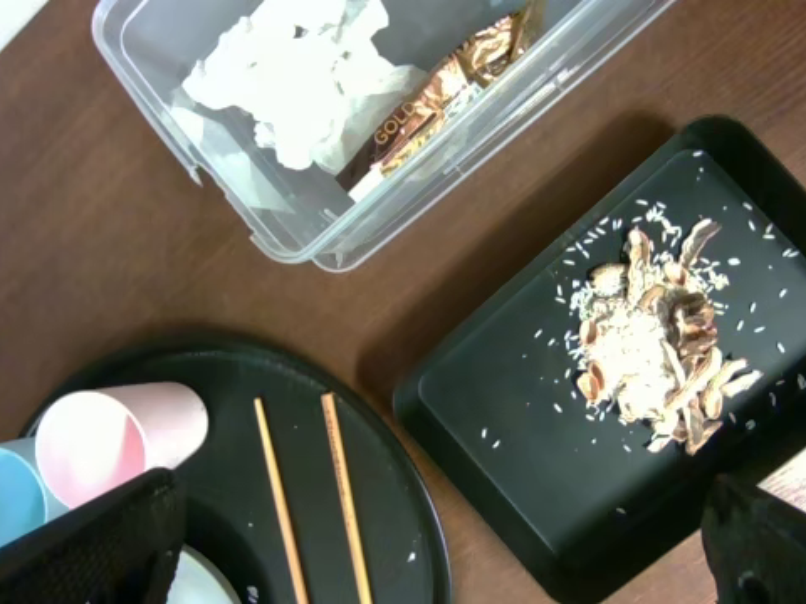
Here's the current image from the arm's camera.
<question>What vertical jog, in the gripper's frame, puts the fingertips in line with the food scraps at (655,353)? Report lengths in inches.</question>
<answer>For the arm to point straight at the food scraps at (655,353), its up/down shift in the gripper frame is 4.1 inches down.</answer>
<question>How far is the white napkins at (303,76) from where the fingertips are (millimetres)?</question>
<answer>The fingertips are 317 millimetres from the white napkins at (303,76).</answer>
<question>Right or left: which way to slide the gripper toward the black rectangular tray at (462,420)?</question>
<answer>I'm going with right.</answer>
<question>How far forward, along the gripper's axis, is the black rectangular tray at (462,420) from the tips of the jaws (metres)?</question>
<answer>Approximately 0.238 metres.</answer>
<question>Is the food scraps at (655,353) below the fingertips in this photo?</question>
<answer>No.</answer>
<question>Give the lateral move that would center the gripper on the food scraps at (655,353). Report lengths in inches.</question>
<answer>5.3 inches to the right, roughly.</answer>
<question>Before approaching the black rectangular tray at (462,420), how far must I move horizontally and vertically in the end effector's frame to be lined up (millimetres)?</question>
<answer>The sideways and vertical offset from the gripper's axis to the black rectangular tray at (462,420) is 14 millimetres to the right and 162 millimetres down.</answer>
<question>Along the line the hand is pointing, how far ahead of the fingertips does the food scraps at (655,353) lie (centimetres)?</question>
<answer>Close to 23.0 centimetres.</answer>
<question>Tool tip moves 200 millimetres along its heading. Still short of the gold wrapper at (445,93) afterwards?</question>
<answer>Yes.</answer>
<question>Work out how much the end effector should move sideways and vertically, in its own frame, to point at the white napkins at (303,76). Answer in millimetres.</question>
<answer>In the gripper frame, pointing the fingers straight at the white napkins at (303,76) calls for a shift of 89 millimetres to the left and 57 millimetres up.</answer>
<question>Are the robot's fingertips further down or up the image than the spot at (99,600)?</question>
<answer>The robot's fingertips are further up in the image.</answer>
